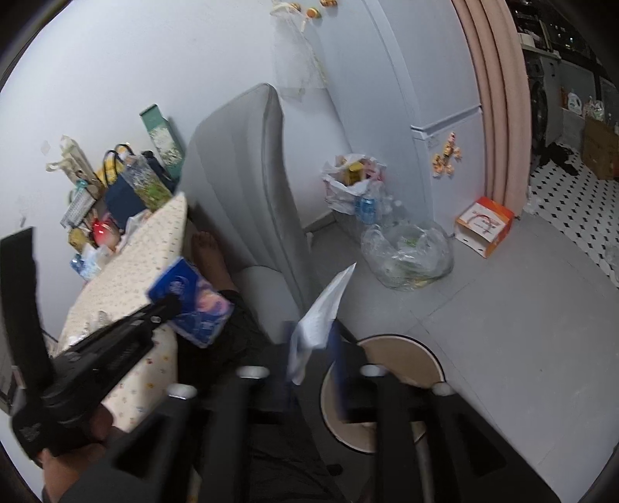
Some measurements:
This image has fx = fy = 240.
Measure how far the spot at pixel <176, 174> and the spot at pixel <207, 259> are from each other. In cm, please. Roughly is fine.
51 cm
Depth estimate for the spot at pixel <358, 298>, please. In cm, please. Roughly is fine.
101 cm
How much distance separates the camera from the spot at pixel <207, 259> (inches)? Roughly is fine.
25 in
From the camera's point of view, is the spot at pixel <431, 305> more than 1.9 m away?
no
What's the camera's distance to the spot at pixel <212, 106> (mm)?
802 mm
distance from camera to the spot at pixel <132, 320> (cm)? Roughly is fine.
11 cm
